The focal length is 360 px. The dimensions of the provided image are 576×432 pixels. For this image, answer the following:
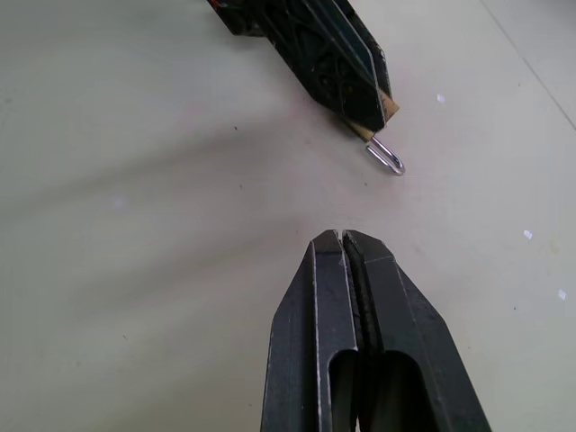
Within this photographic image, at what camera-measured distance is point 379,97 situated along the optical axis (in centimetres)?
14.6

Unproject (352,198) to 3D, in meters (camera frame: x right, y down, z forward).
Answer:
(0.031, -0.008, 0.162)

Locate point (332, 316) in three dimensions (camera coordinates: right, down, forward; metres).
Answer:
(0.009, 0.018, 0.064)

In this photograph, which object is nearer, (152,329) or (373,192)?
(152,329)

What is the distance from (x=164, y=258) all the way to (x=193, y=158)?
0.144 feet

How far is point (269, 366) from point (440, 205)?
14.4cm

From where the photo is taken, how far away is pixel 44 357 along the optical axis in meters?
0.107

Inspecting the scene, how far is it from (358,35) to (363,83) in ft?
0.058

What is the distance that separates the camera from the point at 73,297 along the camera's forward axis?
0.115 meters

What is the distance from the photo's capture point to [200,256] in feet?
0.430

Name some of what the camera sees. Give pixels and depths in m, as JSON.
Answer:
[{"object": "padlock", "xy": [385, 114], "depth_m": 0.153}]

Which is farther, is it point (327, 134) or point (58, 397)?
point (327, 134)

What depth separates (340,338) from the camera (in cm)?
6.0

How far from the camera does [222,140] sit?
0.154m

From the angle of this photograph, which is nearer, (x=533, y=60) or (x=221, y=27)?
(x=221, y=27)

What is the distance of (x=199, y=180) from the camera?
5.67 inches

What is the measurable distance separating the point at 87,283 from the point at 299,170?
94mm

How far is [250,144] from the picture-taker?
157 mm
